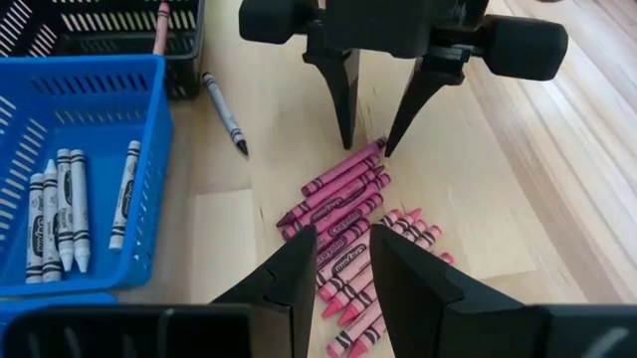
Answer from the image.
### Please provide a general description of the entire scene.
A group of crayons in shades of pink and purplish red lies on a wooden surface, with a single grey crayon lying apart from them. To the left, a blue basket holds several white or pale crayons, and a black basket is visible behind it. Dark gripper fingers extend into view from both the top and the bottom of the image.

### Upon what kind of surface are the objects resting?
A light wood-grain surface.

### 15 cm — is the loose grey crayon at pixel (224, 112) closer than that to the camera? Yes or no?
no

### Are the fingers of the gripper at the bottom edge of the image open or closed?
The fingers of the gripper at the bottom edge are open, with a visible gap between them.

